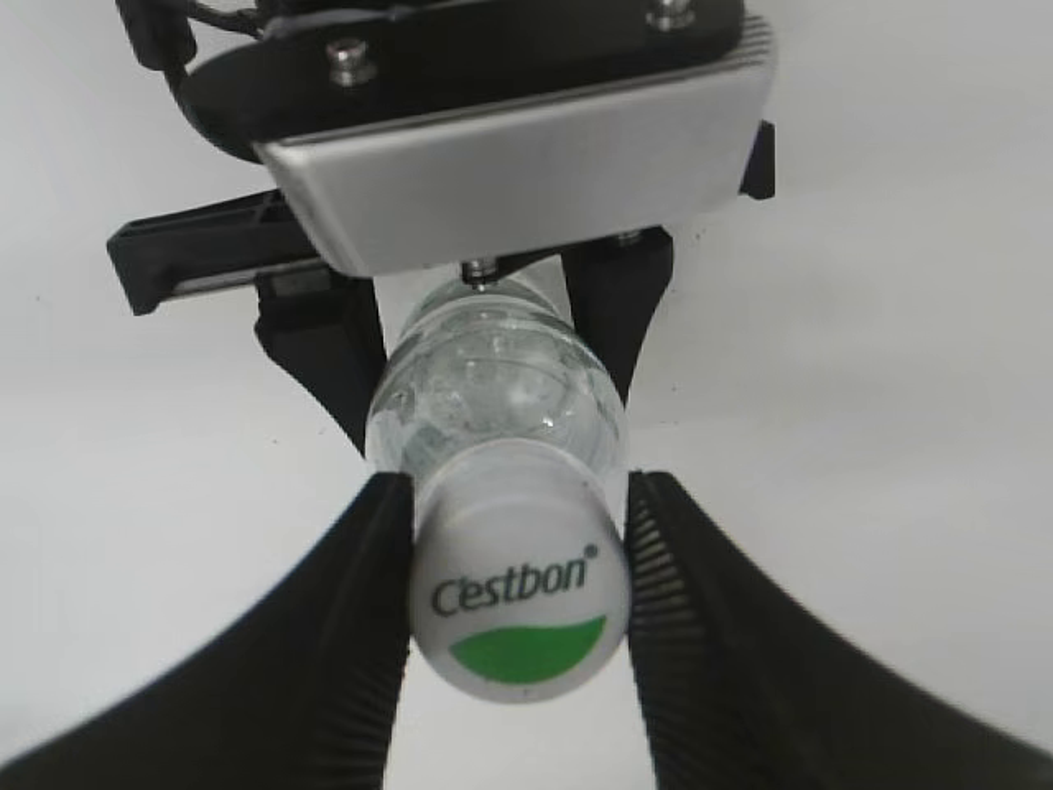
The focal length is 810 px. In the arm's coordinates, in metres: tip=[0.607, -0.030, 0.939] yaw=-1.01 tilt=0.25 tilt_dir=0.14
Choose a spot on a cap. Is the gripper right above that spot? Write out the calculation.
Cap: pixel (514, 594)
Going straight down, the gripper lands at: (523, 534)
Error right in the image ≈ -0.003 m
Error up in the image ≈ 0.001 m
Image right, in the arm's axes = (cos(yaw), sin(yaw)) = (cos(-1.01), sin(-1.01)) = (0.532, -0.847)
Image up, in the arm's axes = (-sin(yaw), cos(yaw)) = (0.847, 0.532)
Move = error right * image right + error up * image up = -0.003 * (0.532, -0.847) + 0.001 * (0.847, 0.532) = (-0.001, 0.003) m
New position = tip + move = (0.607, -0.030) + (-0.001, 0.003) = (0.606, -0.027) m
Length of the move = sqrt((-0.001)^2 + 0.003^2) = 0.003 m
Lined up (within 0.02 m)? 0.003 < 0.02, so yes
